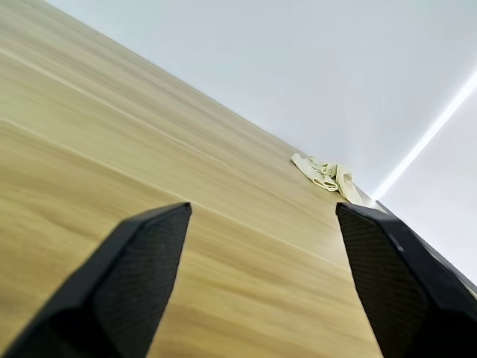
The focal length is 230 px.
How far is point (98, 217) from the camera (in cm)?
13.8
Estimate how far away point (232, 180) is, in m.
0.284
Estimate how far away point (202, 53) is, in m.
0.540
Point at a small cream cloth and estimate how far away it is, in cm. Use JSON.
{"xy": [332, 177], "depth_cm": 57.2}
